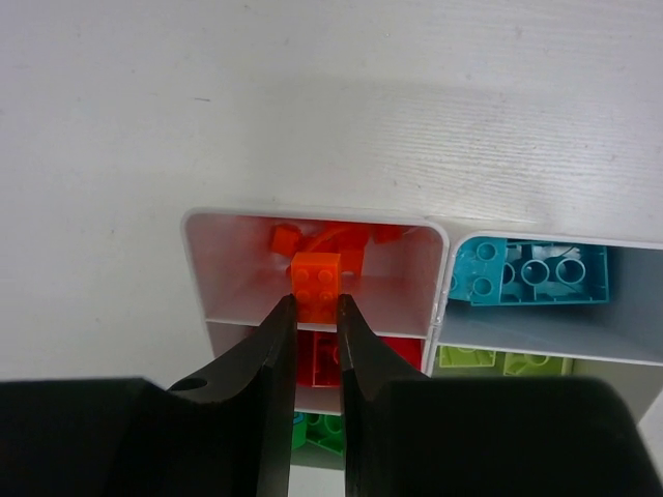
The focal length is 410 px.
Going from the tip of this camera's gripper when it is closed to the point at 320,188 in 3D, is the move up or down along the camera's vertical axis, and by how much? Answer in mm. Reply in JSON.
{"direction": "up", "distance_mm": 61}

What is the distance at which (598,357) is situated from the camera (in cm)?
15.9

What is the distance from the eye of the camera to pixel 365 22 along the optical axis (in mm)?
255

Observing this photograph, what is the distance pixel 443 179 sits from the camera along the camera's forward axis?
0.867 feet

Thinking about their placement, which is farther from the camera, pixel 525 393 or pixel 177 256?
pixel 177 256

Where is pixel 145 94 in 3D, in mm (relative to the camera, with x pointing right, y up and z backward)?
(-127, 106, -275)

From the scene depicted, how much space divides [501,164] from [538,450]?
25.7 centimetres

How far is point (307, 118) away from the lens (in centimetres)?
26.7

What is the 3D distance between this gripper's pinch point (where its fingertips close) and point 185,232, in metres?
0.055

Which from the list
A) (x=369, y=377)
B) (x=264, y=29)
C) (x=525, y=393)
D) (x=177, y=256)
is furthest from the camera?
(x=177, y=256)

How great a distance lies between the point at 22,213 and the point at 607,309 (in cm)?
37.8

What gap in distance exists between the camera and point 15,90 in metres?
0.283

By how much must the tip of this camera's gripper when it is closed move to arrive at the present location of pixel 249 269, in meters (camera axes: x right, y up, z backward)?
(-0.041, 0.009, -0.074)

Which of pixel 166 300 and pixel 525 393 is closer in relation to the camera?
pixel 525 393

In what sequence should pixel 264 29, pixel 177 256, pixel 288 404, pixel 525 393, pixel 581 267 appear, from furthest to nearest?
pixel 177 256, pixel 264 29, pixel 581 267, pixel 288 404, pixel 525 393

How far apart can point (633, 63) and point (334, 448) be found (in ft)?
0.939

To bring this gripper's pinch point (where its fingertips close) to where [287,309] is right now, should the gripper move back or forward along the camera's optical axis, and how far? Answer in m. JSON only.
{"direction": "back", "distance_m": 0.022}

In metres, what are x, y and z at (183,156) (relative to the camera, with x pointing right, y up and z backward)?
(-0.102, 0.065, -0.278)

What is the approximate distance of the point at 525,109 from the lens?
25.4 centimetres

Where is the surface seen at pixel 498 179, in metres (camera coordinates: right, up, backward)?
(0.106, 0.046, -0.261)

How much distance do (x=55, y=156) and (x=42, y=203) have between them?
3.5cm

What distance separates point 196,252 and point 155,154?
0.155 metres

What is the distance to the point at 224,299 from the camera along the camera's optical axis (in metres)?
0.188

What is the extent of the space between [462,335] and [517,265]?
59 mm

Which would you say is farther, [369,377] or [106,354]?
[106,354]

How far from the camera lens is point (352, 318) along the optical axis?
0.117 meters

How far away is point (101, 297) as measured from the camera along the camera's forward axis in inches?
11.78
